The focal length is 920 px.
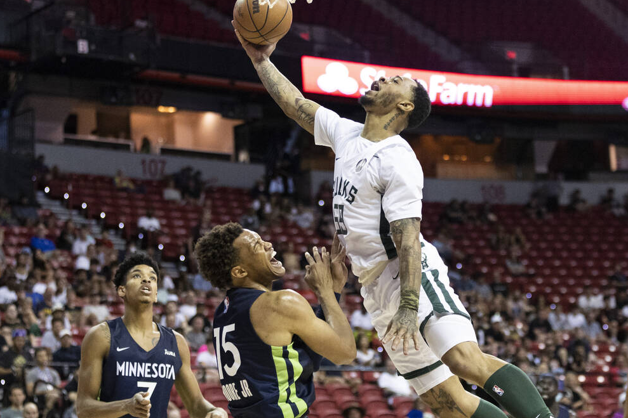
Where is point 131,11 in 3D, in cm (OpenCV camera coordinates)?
(-415, -450, 2124)

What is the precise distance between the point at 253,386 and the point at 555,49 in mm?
23424

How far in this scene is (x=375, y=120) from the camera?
15.3 ft

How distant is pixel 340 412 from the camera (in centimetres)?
1001

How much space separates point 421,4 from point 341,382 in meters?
17.0

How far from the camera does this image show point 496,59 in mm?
23696

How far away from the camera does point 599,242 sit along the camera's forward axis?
22.2m

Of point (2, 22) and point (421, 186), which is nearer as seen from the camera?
point (421, 186)

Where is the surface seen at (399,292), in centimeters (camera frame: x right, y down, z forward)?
(41, 40, 439)

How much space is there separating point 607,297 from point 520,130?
7.91m

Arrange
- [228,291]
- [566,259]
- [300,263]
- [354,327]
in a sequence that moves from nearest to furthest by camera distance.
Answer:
[228,291] → [354,327] → [300,263] → [566,259]

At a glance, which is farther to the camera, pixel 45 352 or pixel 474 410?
pixel 45 352

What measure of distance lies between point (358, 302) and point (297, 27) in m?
8.56

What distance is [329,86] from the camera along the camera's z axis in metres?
20.4

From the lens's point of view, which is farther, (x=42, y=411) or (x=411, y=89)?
(x=42, y=411)

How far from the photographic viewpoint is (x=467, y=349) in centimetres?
416

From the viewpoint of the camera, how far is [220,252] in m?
4.12

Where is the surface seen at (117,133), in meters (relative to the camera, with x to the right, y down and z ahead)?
(-5.02, -1.93, 23.76)

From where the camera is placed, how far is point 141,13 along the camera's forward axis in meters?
21.6

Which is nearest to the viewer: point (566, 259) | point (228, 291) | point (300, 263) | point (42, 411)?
point (228, 291)

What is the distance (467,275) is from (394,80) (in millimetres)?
14662

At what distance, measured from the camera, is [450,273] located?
18398 millimetres

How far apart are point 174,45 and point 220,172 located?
3.62 meters
